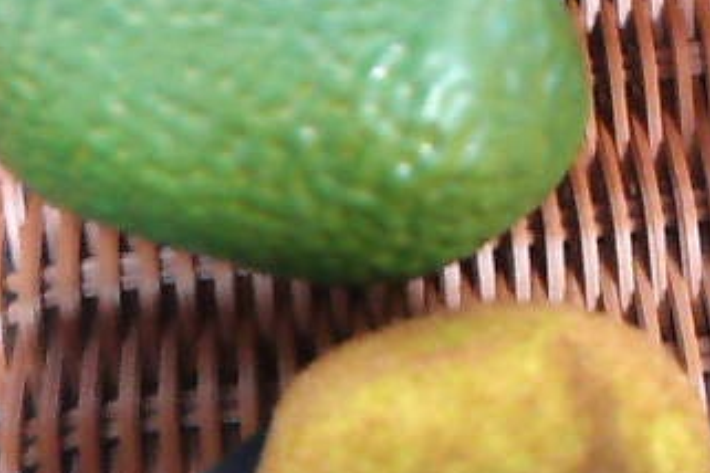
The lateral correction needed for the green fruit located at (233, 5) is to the left.
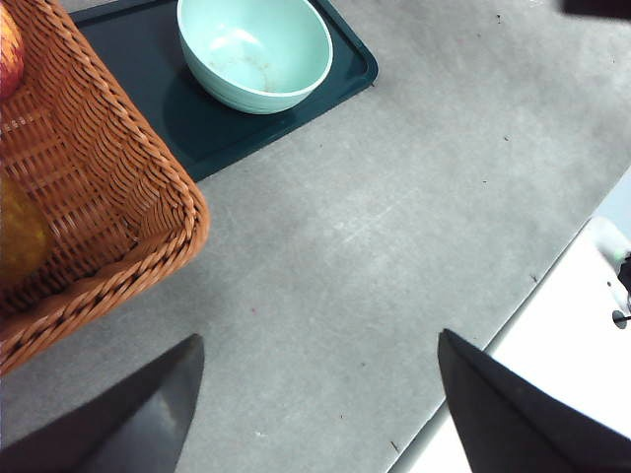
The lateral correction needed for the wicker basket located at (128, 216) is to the left.
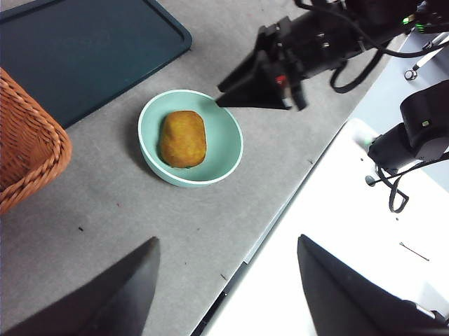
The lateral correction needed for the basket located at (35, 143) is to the left.
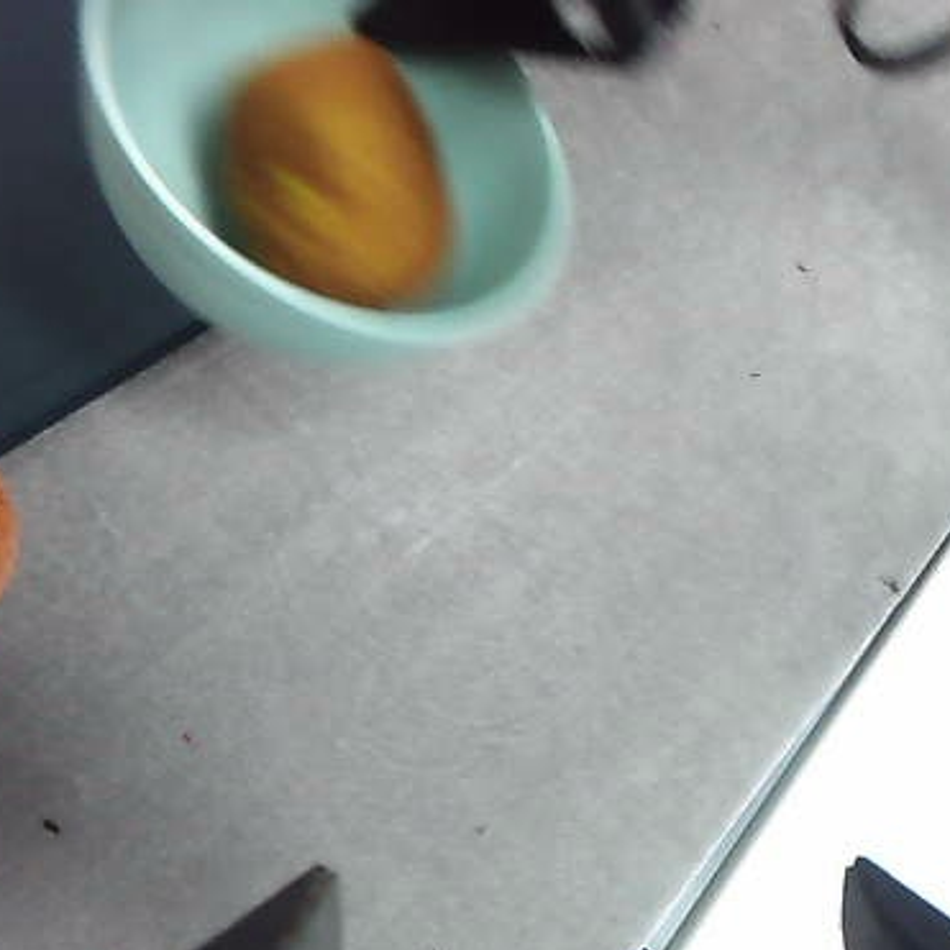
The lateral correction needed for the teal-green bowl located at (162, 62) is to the left.
